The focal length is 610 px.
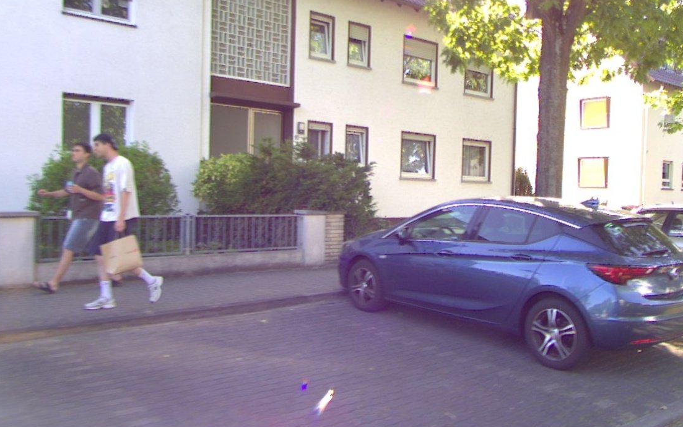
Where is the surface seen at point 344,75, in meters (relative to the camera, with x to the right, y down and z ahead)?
(0.10, -3.68, 16.96)

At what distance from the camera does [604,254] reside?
522cm

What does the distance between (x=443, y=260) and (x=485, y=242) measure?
1.80 ft

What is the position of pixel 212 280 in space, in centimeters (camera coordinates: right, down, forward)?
(-179, 89, 861)

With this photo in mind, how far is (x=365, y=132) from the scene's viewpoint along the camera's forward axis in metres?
17.7

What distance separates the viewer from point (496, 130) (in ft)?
69.6

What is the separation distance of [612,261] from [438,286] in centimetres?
191

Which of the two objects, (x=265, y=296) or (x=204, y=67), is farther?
(x=204, y=67)

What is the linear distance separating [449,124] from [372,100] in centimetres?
335

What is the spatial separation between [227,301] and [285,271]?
7.56 ft

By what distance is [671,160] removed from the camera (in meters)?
29.9

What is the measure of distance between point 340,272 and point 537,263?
3.39m

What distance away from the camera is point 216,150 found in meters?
15.1

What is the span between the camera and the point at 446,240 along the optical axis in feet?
21.3

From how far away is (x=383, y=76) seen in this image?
17833mm

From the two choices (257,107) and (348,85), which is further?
(348,85)

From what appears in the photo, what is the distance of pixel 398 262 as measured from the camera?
278 inches

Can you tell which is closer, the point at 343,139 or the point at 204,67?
the point at 204,67

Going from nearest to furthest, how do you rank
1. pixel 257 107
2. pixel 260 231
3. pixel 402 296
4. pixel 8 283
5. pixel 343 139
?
1. pixel 402 296
2. pixel 8 283
3. pixel 260 231
4. pixel 257 107
5. pixel 343 139

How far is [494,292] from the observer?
595 cm

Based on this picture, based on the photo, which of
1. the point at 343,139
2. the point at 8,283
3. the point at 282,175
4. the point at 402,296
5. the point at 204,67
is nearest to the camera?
the point at 402,296

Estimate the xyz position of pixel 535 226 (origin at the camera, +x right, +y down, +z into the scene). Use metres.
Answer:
(1.83, 0.12, 5.75)

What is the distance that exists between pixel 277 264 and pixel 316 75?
769 centimetres
